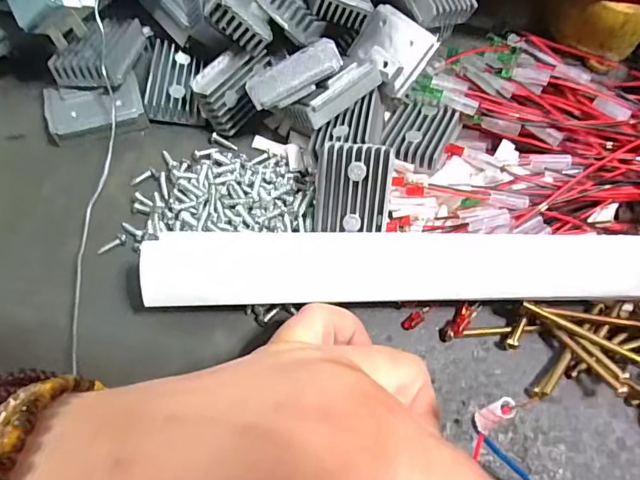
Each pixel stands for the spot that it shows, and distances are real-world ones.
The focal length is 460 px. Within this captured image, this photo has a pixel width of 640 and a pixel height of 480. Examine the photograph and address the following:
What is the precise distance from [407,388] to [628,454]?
0.360 ft

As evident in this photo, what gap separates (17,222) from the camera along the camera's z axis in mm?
215

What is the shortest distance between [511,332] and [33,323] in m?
0.210

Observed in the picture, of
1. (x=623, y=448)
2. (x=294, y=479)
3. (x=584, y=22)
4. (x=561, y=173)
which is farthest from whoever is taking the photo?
(x=584, y=22)

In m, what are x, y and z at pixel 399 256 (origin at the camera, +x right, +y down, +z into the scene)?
(0.037, 0.008, 0.216)

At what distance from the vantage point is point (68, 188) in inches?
8.73

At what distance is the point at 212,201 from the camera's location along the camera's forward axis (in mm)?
221

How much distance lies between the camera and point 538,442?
0.189 metres

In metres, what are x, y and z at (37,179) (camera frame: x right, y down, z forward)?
(-0.138, -0.030, 0.224)

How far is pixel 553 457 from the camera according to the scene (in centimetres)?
18.6

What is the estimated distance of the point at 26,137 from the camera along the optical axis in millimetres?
238

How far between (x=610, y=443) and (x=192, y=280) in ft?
0.607

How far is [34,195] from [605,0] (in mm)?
321

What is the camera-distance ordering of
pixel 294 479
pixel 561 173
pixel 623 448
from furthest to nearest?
pixel 561 173, pixel 623 448, pixel 294 479

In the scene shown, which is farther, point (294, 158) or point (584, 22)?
point (584, 22)

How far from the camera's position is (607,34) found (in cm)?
27.0

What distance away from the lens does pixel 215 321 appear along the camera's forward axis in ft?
0.655

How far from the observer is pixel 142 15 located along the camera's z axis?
0.245 meters

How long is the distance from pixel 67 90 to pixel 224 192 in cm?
9.7

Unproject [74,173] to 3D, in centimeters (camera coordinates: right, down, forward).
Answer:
(-12.1, -3.3, 22.7)

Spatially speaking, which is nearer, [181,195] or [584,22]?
[181,195]

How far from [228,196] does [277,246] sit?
36mm

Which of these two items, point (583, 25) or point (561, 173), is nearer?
point (561, 173)
